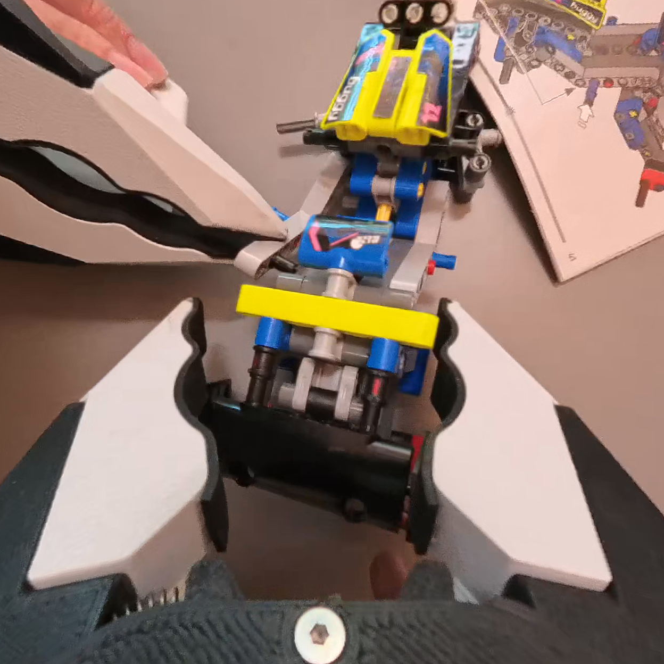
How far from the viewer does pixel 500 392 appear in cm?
9.2

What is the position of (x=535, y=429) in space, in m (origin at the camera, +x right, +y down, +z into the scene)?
(0.039, 0.019, 0.083)

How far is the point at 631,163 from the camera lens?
171 mm

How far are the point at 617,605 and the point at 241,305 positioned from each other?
10.3cm

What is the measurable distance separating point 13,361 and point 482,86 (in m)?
0.236

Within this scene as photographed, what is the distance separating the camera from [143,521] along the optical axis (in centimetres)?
6.5

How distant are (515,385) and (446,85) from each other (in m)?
0.093

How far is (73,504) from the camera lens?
6.7 cm

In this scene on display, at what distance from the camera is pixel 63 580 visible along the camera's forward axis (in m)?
0.057

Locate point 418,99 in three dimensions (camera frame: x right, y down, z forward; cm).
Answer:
(2.5, -6.7, 12.7)

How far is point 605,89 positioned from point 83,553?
0.717 ft

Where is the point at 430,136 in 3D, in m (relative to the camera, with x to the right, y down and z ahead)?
(0.029, -0.057, 0.127)

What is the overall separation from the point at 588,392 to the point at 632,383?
16mm

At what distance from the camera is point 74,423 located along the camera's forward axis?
0.081 meters

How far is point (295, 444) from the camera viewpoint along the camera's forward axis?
0.384 ft

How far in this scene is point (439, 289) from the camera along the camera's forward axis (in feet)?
0.586

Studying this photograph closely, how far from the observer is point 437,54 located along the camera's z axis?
0.434 feet
